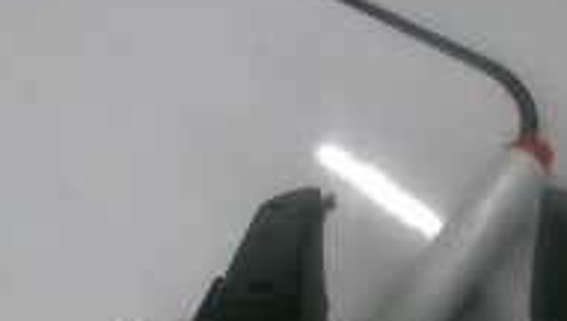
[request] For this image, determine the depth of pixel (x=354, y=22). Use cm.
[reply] 16.1
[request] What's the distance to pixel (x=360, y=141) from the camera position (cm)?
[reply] 14.0
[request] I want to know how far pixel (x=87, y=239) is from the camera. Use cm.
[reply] 14.0
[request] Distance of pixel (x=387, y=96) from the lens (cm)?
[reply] 14.5
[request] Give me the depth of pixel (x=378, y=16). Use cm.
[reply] 16.0
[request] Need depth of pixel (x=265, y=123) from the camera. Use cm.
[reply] 14.8
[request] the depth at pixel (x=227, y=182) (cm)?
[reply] 14.1
